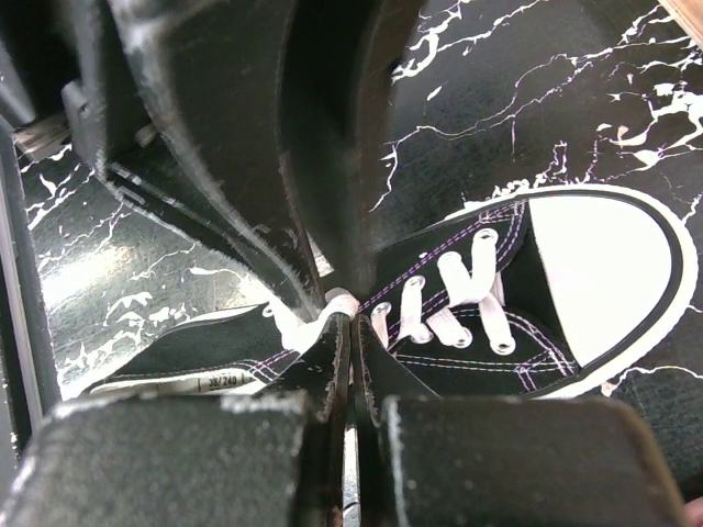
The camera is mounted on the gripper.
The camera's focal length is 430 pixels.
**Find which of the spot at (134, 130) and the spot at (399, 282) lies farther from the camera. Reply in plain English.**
Measured from the camera, the farther of the spot at (134, 130) and the spot at (399, 282) is the spot at (399, 282).

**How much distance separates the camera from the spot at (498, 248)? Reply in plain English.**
The camera sees the spot at (498, 248) at a depth of 0.164 metres.

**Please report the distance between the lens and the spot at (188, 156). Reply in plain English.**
The image puts the spot at (188, 156) at a depth of 0.067 metres.

